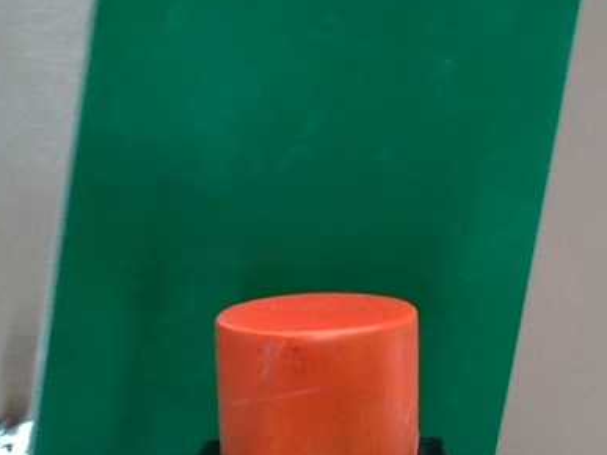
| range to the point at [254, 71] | 7.0 in |
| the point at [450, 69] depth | 7.5 in |
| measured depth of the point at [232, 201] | 7.2 in |
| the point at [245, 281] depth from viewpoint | 7.3 in |
